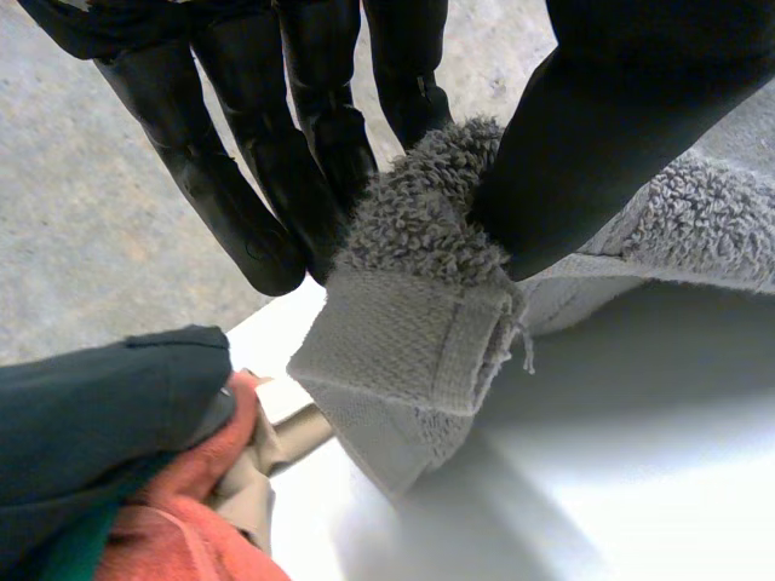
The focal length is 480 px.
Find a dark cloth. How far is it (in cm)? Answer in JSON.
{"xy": [90, 416], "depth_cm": 19.4}
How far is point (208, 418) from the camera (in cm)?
26.8
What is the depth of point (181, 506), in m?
0.23
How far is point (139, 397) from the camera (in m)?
0.22
